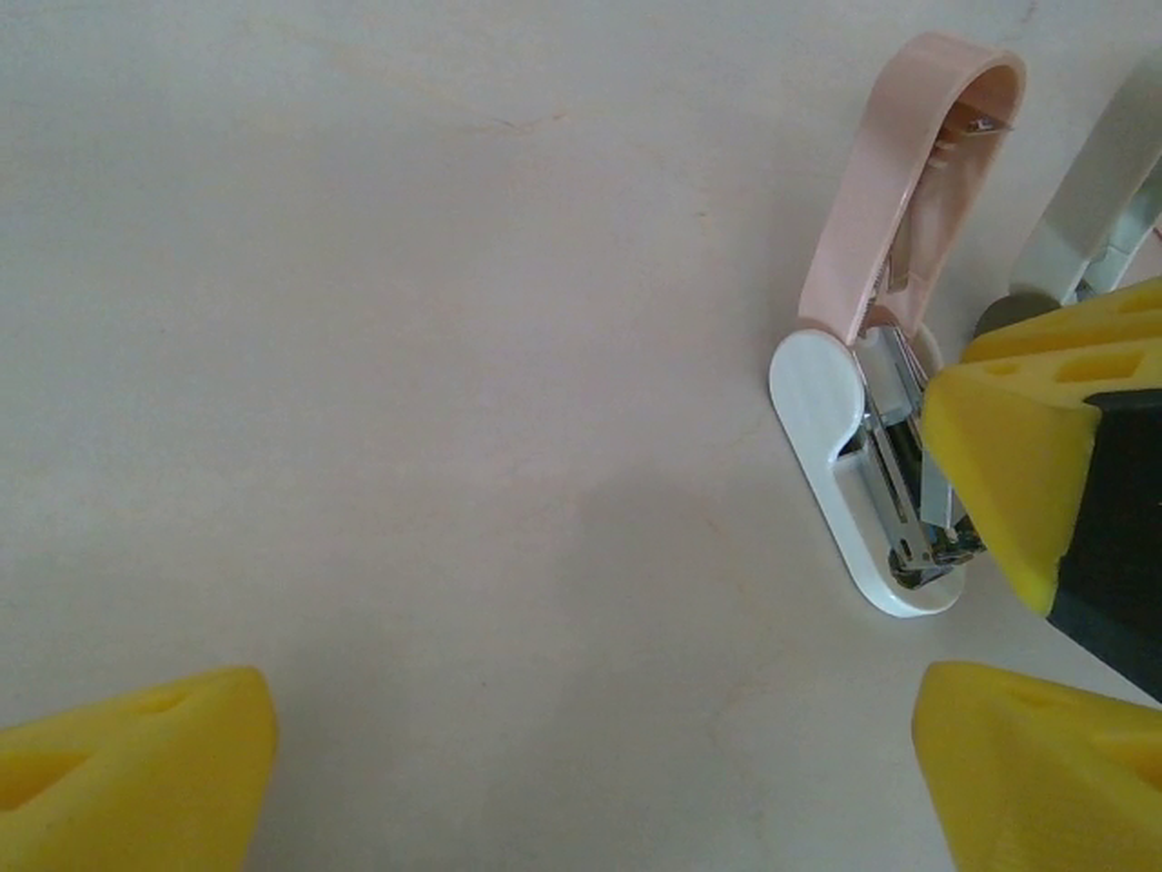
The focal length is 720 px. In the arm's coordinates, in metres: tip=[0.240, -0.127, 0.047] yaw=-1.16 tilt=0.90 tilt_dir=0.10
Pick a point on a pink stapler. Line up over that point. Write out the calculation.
Pink stapler: at (848, 373)
Going straight down, the gripper lands at: (523, 709)
Error right in the picture ≈ 0.059 m
Error up in the picture ≈ 0.063 m
Picture right, in the arm's axes = (cos(yaw), sin(yaw)) = (cos(-1.16), sin(-1.16)) = (0.399, -0.917)
Picture up, in the arm's axes = (-sin(yaw), cos(yaw)) = (0.917, 0.399)
Move = error right × picture right + error up × picture up = 0.059 × (0.399, -0.917) + 0.063 × (0.917, 0.399) = (0.081, -0.029) m
New position = tip + move = (0.240, -0.127) + (0.081, -0.029) = (0.321, -0.156) m
Distance to move = √(0.081² + (-0.029)²) = 0.086 m
Lined up already (within 0.02 m)? 0.086 ≥ 0.02, so no
